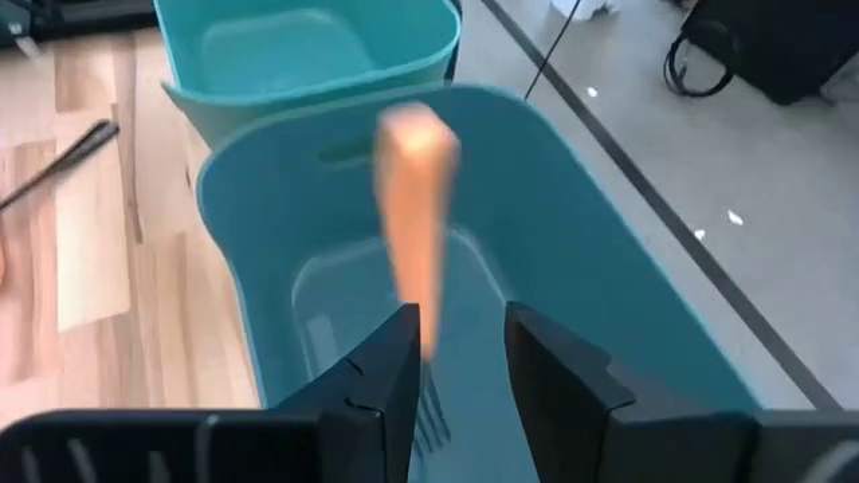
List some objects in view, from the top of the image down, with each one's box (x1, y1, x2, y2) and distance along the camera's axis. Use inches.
teal plastic bin: [154, 0, 460, 146]; 16.2 in
black cable: [663, 21, 741, 98]; 71.9 in
teal plastic bin: [197, 87, 758, 483]; 10.4 in
black cable: [0, 119, 119, 212]; 14.2 in

